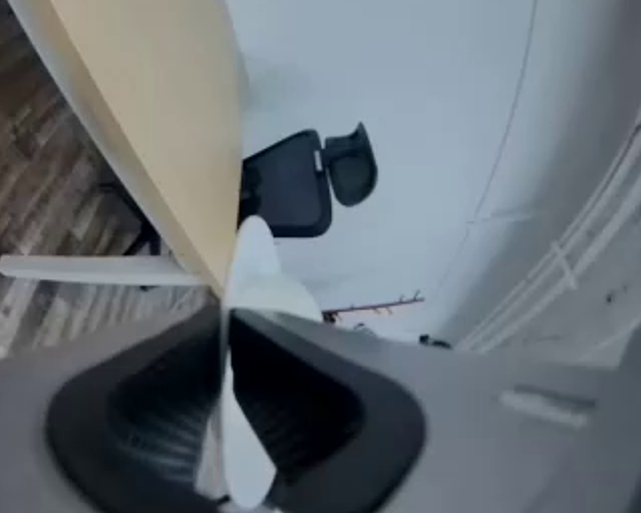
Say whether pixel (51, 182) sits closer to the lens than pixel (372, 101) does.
yes
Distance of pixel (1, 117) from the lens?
48.9 centimeters
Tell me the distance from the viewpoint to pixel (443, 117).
137.0 centimeters
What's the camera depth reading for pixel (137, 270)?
59.9 centimeters
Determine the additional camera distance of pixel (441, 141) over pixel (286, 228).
43.3 centimeters
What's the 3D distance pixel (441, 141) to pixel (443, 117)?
14.0 centimeters
